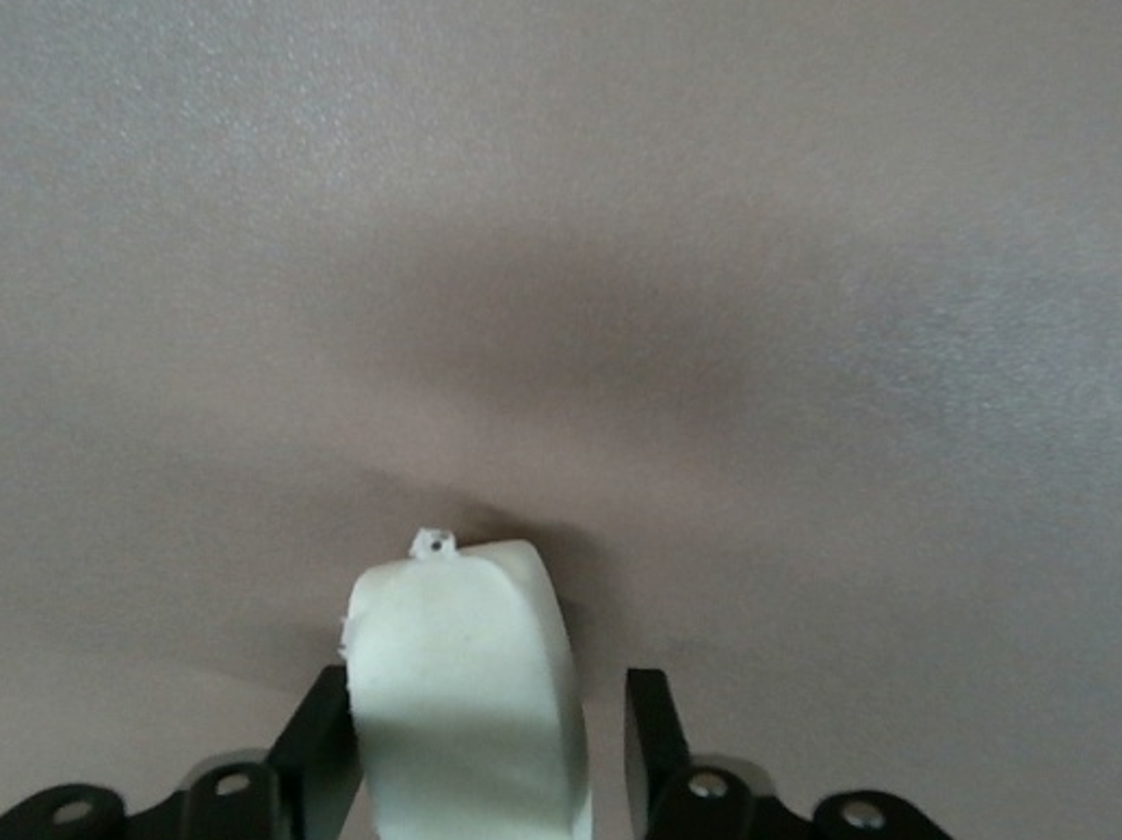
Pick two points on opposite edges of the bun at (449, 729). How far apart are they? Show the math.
True span ≈ 3.6 cm
Opposite edges: (359, 746), (579, 706)
Span in the image = √((579 - 359)² + (746 - 706)²) = 224 px
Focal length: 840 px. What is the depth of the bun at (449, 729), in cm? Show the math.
Depth = focal length × true span / span in the image = 840 × 3.6 / 224 = 13.5 cm
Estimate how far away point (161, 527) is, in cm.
16.1
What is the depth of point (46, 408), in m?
0.155
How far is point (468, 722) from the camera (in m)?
0.132
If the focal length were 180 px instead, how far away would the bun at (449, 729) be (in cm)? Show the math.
Depth = focal length × true span / span in the image = 180 × 3.6 / 224 = 2.9 cm
